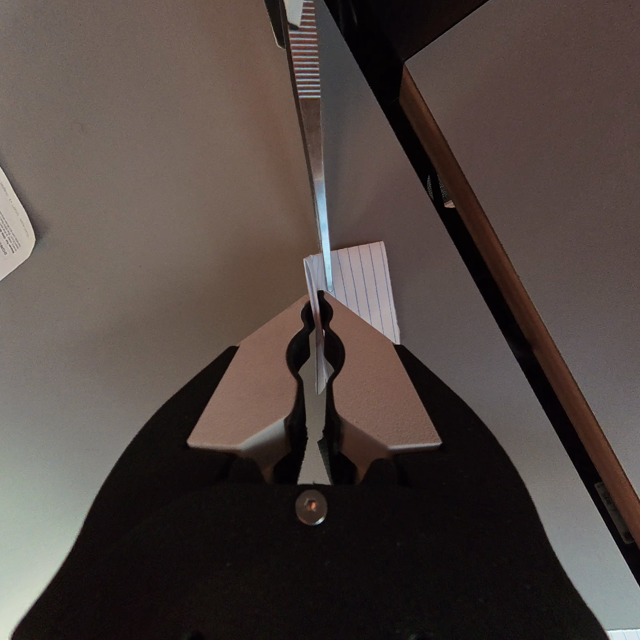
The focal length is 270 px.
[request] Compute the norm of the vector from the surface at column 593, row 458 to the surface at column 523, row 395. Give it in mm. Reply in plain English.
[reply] It comes to 51mm.
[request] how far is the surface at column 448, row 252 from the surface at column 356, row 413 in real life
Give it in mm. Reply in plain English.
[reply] About 123mm, straight-line.
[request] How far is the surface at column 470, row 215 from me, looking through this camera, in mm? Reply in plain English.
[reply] I'd say 151mm.
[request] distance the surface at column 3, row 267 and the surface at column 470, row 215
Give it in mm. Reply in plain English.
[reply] My estimate is 357mm.
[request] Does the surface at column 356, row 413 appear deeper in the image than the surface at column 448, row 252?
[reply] No.
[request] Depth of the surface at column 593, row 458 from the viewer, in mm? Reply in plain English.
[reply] I'd say 151mm.
